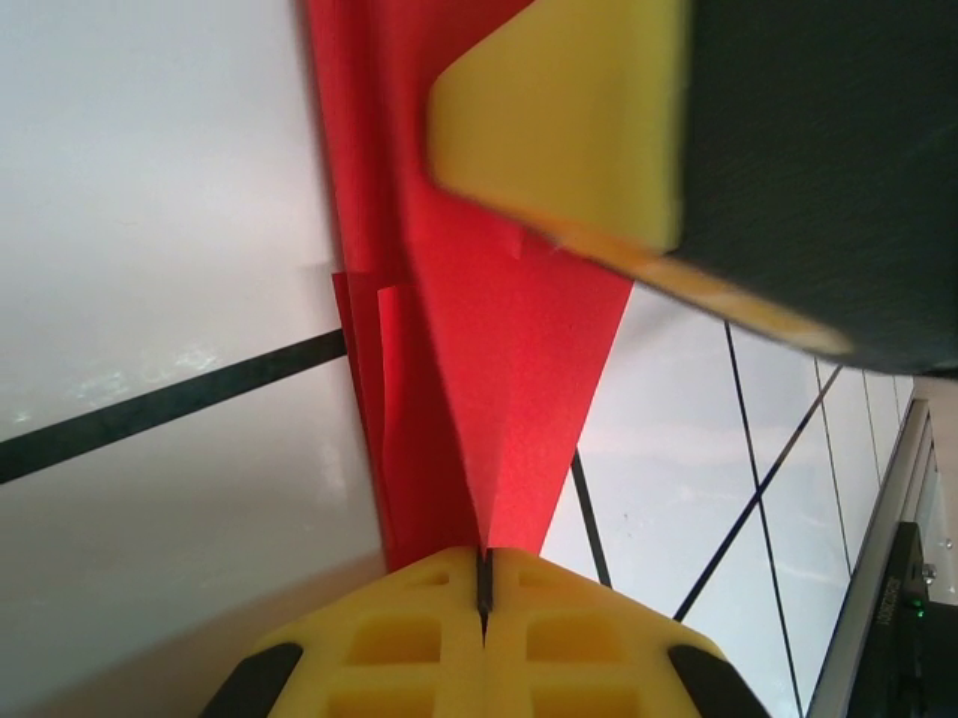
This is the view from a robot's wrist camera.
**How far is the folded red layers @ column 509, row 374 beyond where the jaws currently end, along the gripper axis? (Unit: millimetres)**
28

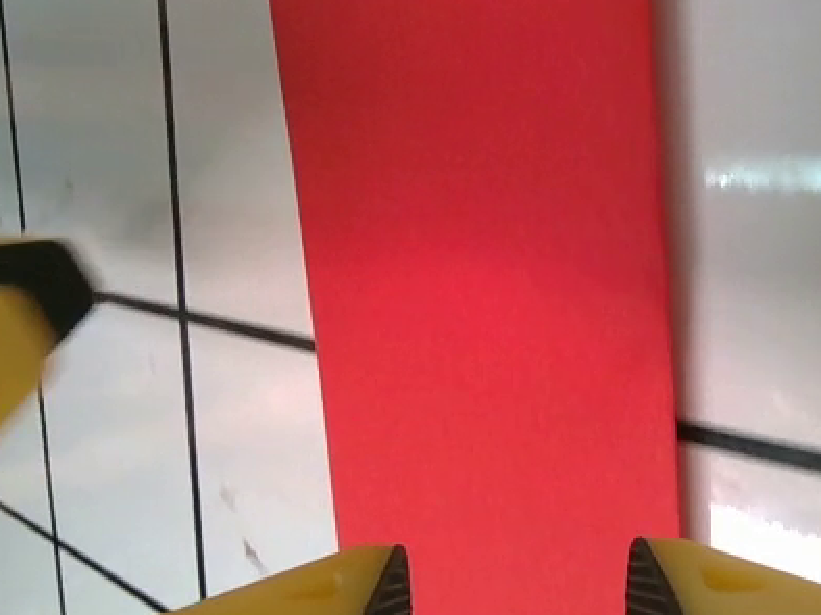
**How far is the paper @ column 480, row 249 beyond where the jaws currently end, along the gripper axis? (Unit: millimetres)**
78

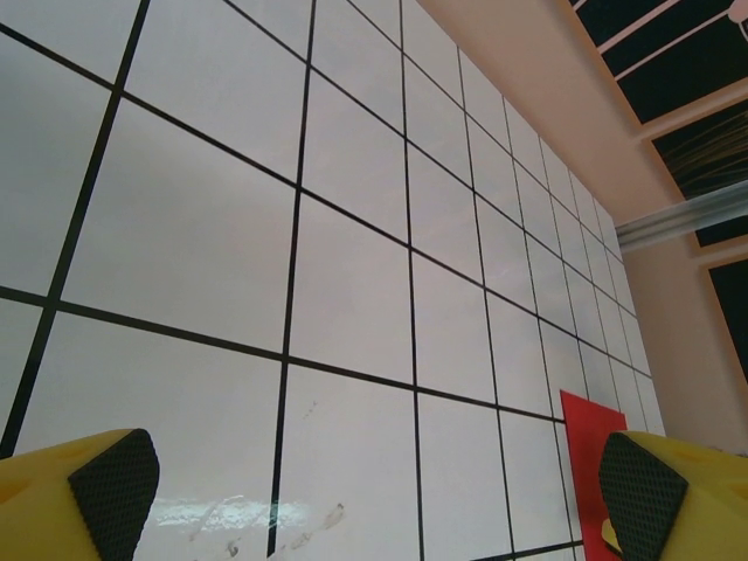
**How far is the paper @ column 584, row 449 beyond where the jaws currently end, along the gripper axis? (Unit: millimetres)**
265

